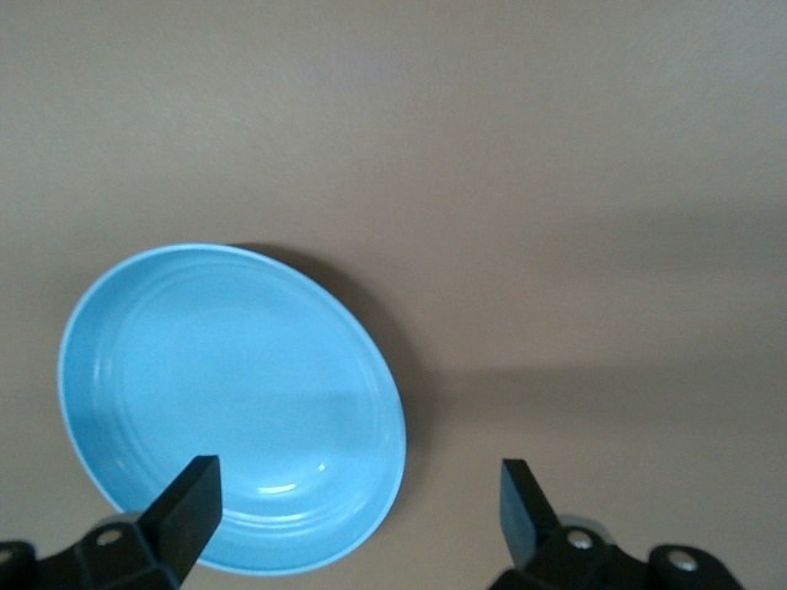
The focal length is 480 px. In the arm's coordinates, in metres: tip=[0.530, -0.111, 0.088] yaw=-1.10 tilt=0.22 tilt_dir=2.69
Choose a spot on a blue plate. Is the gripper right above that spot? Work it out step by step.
Blue plate: at (203, 349)
Going straight down, the gripper lands at: (406, 363)
Error right in the picture ≈ -0.115 m
Error up in the picture ≈ 0.005 m
Picture right, in the arm's axes = (cos(yaw), sin(yaw)) = (cos(-1.10), sin(-1.10)) = (0.454, -0.891)
Picture up, in the arm's axes = (-sin(yaw), cos(yaw)) = (0.891, 0.454)
Move = error right * picture right + error up * picture up = -0.115 * (0.454, -0.891) + 0.005 * (0.891, 0.454) = (-0.048, 0.105) m
Goal = tip + move = (0.530, -0.111) + (-0.048, 0.105) = (0.482, -0.006) m
Length of the move = sqrt((-0.048)^2 + 0.105^2) = 0.115 m
Lined up (within 0.02 m)? 0.115 >= 0.02, so no
